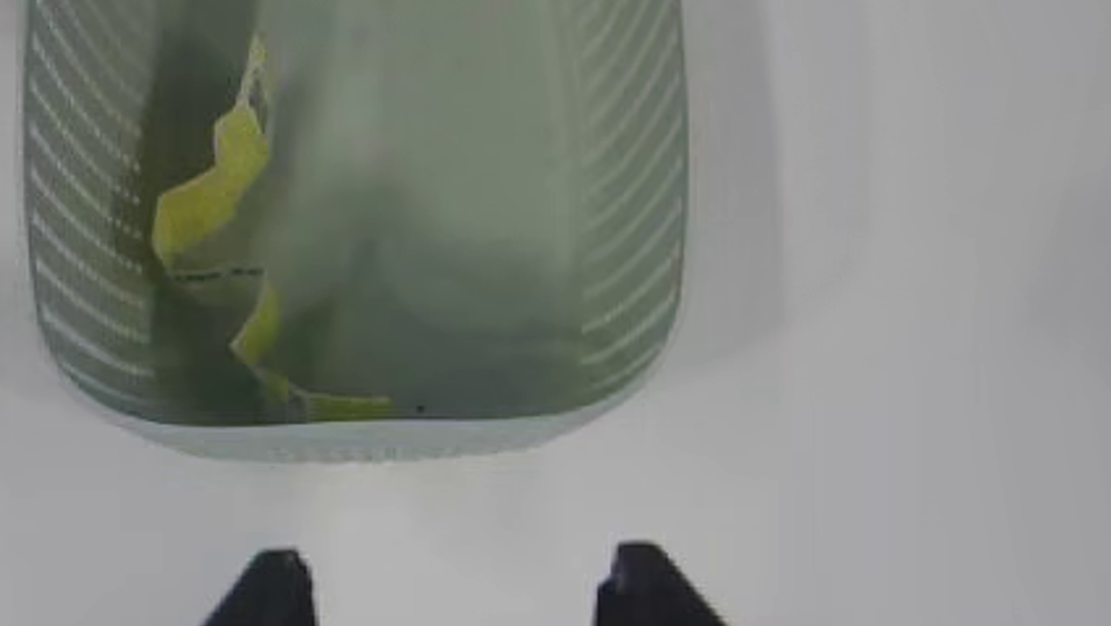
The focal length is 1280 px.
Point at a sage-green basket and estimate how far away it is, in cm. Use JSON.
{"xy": [630, 129], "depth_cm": 35.0}
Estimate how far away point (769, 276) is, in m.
0.381
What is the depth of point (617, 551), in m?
0.357
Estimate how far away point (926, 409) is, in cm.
37.1
